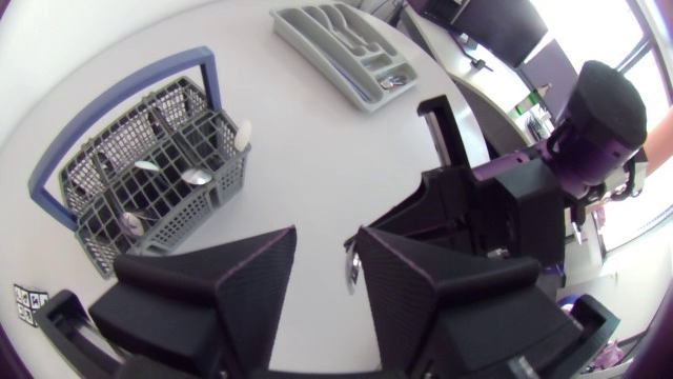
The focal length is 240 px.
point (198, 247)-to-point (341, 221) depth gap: 9.4 cm
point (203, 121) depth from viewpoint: 24.1 cm
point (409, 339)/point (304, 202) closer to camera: point (409, 339)
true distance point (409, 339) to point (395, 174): 43.1 cm
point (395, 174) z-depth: 46.1 cm
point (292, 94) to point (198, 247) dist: 32.9 cm
